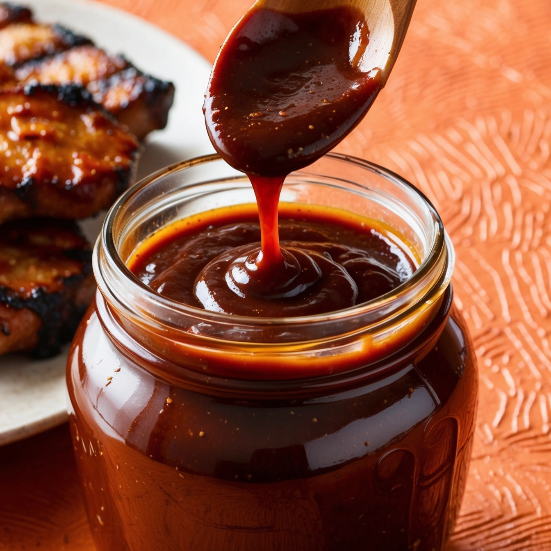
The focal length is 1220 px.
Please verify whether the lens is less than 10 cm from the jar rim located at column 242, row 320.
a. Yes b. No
b. No
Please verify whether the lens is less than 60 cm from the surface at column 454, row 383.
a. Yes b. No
a. Yes
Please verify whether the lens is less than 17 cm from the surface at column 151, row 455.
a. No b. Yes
a. No
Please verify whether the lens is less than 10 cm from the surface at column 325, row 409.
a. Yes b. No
b. No
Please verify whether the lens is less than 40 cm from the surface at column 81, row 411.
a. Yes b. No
a. Yes
